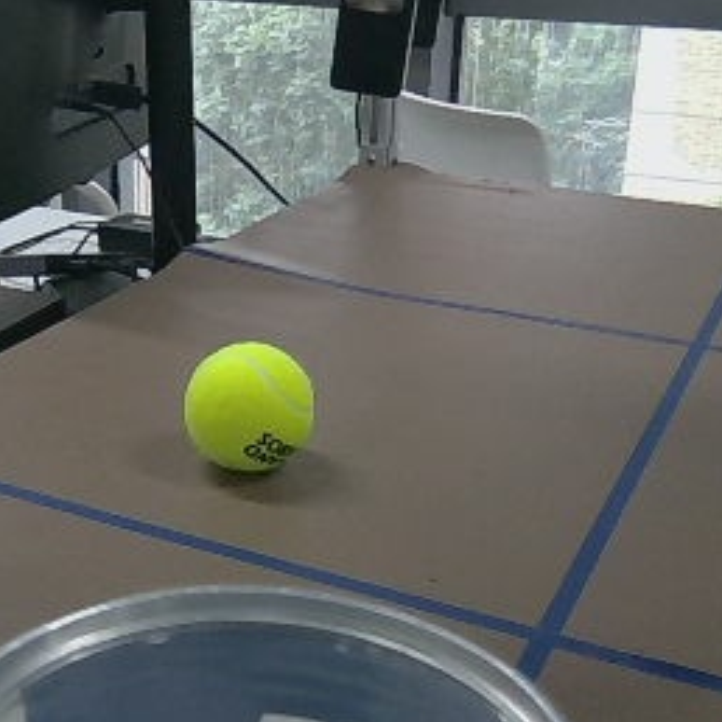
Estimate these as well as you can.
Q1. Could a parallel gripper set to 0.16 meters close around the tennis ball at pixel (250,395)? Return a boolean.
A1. True

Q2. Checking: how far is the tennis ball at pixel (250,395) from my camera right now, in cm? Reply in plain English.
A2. The tennis ball at pixel (250,395) has a depth from the camera of 66.3 centimeters.

